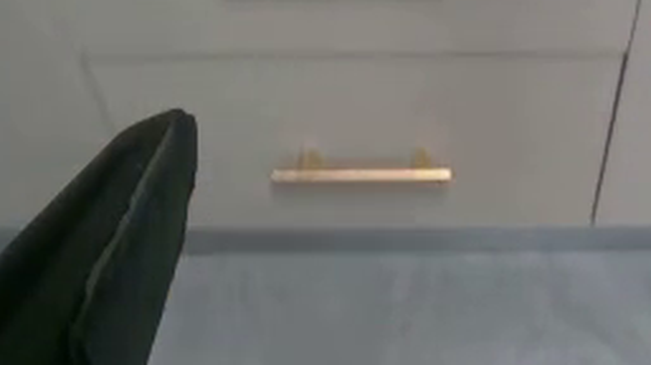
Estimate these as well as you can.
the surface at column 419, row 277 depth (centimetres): 88.1
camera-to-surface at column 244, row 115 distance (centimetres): 69.5
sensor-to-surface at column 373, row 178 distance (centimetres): 71.9
